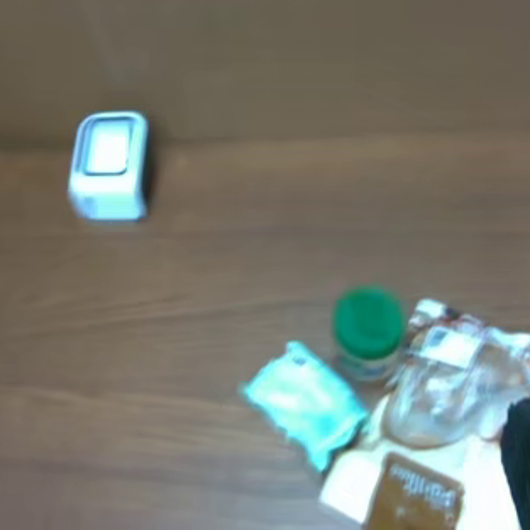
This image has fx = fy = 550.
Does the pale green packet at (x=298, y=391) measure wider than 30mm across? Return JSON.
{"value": true}
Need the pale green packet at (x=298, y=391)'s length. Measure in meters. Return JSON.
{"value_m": 0.107}
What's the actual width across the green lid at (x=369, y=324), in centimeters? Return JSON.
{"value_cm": 6.1}
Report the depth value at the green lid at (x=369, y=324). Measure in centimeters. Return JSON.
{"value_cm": 49.6}
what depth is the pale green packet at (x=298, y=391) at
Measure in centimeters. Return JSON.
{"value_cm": 52.8}
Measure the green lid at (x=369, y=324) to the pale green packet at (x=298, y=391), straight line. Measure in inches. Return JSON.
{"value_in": 3.9}
